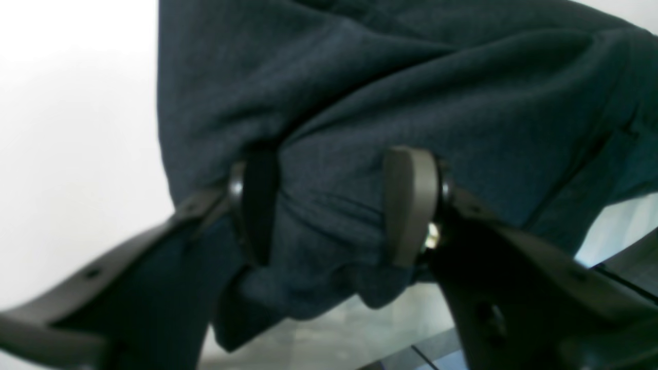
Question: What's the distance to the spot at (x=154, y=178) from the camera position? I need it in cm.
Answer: 11.1 cm

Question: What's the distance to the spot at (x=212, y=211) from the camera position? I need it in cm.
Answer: 8.1 cm

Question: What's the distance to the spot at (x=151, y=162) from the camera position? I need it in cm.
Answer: 10.8 cm

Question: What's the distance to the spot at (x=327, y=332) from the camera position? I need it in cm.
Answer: 16.9 cm

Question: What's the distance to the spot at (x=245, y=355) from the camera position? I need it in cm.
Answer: 15.9 cm

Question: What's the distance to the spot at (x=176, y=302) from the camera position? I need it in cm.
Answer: 7.0 cm

